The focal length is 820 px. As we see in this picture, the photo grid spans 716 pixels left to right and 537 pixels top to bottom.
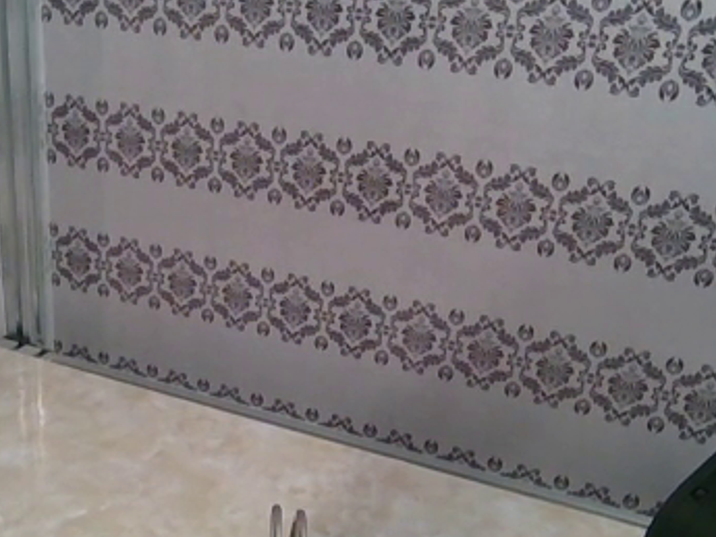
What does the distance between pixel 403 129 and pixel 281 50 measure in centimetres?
12.3

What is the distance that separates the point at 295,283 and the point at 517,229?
0.206m

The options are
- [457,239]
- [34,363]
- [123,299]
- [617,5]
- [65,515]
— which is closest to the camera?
[65,515]

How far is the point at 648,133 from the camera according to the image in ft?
2.102

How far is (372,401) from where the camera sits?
0.776 meters

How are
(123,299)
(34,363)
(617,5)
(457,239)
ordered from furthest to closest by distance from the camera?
(123,299) → (34,363) → (457,239) → (617,5)

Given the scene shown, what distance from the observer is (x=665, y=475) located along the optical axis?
2.350ft

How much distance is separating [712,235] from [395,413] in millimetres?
309

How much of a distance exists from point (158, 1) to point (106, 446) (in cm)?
38.6

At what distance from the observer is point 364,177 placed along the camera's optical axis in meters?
0.712

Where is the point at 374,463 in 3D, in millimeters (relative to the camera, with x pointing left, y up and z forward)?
(-13, -162, 672)

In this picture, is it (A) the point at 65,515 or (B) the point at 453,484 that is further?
(B) the point at 453,484

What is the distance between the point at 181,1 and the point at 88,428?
37.5 centimetres

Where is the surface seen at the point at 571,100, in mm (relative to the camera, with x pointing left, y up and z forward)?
(-159, 125, 648)

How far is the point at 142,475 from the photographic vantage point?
2.009 feet

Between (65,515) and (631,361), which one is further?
(631,361)

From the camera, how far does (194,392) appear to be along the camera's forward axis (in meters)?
0.824

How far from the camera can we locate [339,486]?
63.7 cm

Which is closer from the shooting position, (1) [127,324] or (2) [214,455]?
(2) [214,455]

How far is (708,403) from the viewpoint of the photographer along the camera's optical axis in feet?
2.257

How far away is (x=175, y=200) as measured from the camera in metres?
0.771

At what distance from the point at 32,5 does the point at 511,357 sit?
21.17 inches

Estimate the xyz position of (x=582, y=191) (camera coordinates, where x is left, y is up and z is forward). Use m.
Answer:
(-0.173, 0.059, 0.666)
